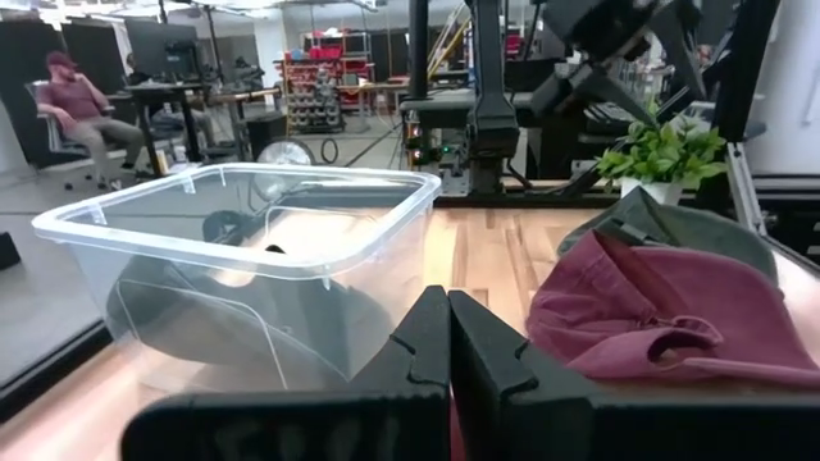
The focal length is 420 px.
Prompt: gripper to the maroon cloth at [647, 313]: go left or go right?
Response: Right

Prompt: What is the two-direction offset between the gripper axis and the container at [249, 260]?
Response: 10.0 centimeters left / 3.5 centimeters down

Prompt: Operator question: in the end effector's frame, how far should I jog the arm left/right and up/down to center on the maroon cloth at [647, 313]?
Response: 19.0 centimeters right / 12.9 centimeters down

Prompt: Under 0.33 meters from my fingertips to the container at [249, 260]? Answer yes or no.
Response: Yes

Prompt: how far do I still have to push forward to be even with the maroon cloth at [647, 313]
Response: 21.4 centimeters

